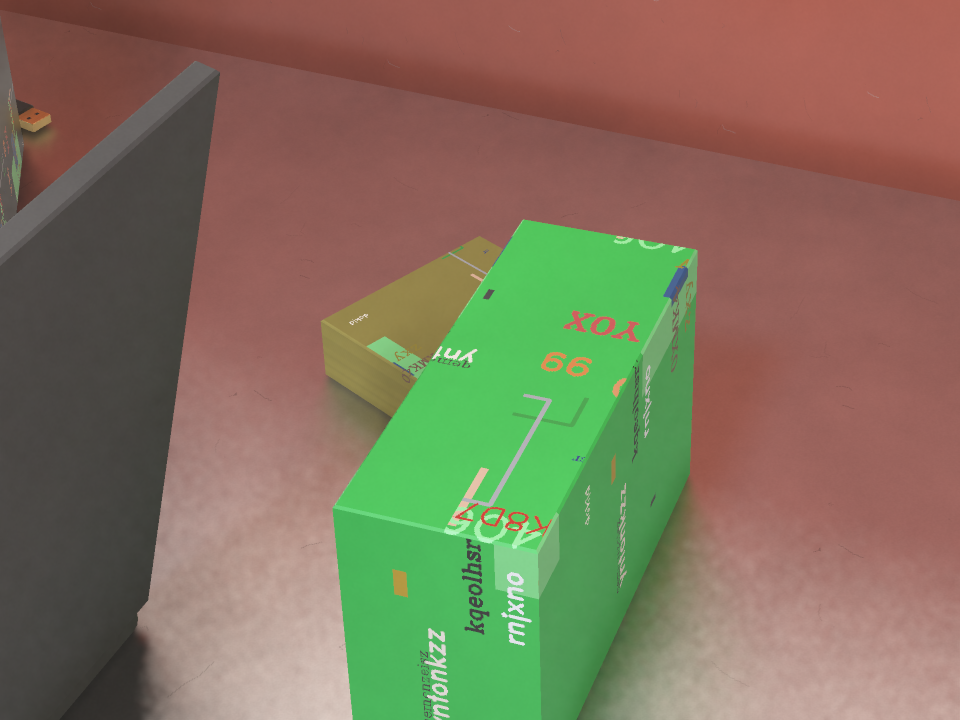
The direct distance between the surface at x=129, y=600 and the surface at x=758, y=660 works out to 210 millimetres.
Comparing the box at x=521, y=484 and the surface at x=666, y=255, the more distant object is the surface at x=666, y=255.
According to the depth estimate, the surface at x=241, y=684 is 690 millimetres from the camera.
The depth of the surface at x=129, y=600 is 694 millimetres.
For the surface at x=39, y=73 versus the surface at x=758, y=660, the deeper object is the surface at x=39, y=73.
